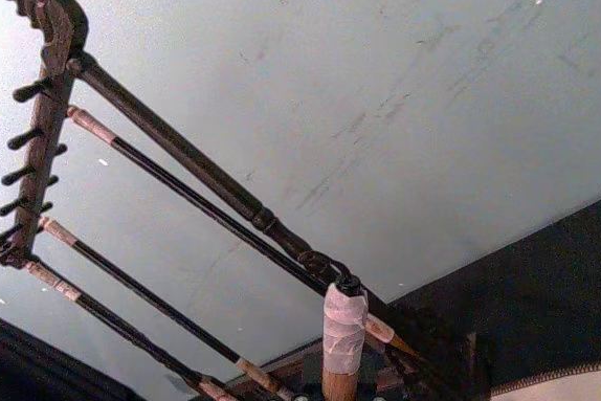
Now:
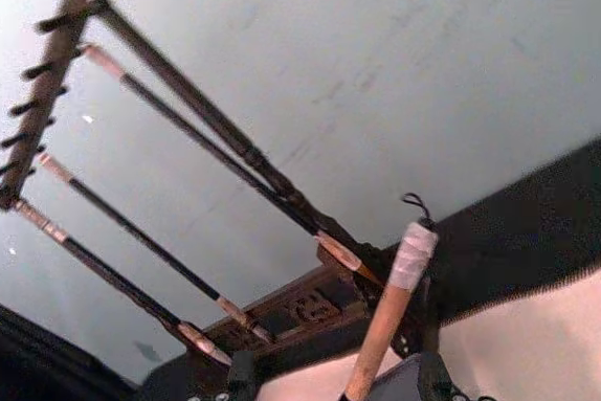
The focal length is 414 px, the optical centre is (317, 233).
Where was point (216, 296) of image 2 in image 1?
[235, 359]
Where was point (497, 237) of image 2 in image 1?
[553, 284]
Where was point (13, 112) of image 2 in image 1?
[7, 181]
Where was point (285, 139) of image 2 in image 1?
[305, 176]
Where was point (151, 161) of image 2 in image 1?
[168, 202]
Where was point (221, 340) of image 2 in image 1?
[246, 397]
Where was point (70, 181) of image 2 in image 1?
[74, 244]
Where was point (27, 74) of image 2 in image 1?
[13, 144]
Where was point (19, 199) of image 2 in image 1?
[28, 260]
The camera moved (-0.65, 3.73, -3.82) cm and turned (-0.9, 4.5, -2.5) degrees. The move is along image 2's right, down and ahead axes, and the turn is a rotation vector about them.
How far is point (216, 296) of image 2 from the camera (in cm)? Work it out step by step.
Same point in image 1: (235, 359)
Lens distortion: small
Corrected for the turn = (235, 359) rotated by (0.9, -4.5, 2.5) degrees = (196, 350)
Parallax in y = 350 - 296 = 54 px
Pixels from centre = 350 - 233 = 117 px
Depth = (focal length × move down - pixels from centre × move ahead) / parallax = (414 × 3.73 - 117 × (-3.82)) / 54 = (1544.22 - (-446.94)) / 54 = 1991.16 / 54 = 36.9 cm
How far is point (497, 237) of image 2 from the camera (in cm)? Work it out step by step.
Same point in image 1: (553, 284)
Lens distortion: small
Corrected for the turn = (553, 284) rotated by (0.9, -4.5, 2.5) degrees = (509, 285)
Parallax in y = 285 - 237 = 48 px
Pixels from centre = 285 - 233 = 52 px
Depth = (focal length × move down - pixels from centre × move ahead) / parallax = (414 × 3.73 - 52 × (-3.82)) / 48 = (1544.22 - (-198.64)) / 48 = 1742.86 / 48 = 36.3 cm
